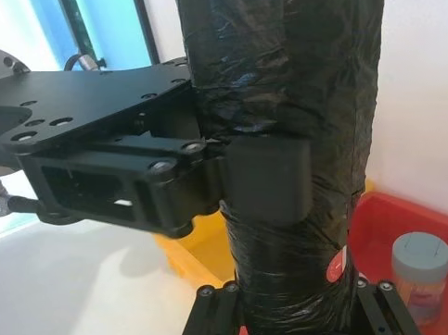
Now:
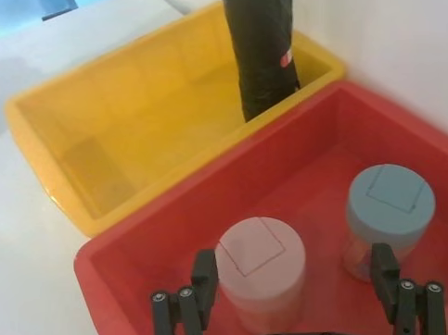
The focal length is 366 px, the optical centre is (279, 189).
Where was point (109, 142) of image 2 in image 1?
[204, 249]
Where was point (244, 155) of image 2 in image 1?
hidden
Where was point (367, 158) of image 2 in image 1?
hidden
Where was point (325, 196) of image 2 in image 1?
[371, 272]
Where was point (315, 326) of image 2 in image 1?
out of view
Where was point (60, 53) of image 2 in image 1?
hidden
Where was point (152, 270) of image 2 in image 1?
hidden
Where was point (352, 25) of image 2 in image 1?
[375, 157]
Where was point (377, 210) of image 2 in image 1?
[412, 257]
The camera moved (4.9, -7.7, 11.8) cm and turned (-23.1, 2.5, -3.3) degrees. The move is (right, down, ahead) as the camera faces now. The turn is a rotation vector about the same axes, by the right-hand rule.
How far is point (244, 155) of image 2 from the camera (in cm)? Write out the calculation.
Same point in image 1: hidden, so can't triangulate
Estimated depth ≈ 25.8 cm
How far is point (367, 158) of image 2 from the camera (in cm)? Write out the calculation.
Same point in image 1: hidden, so can't triangulate
Estimated depth ≈ 31.3 cm
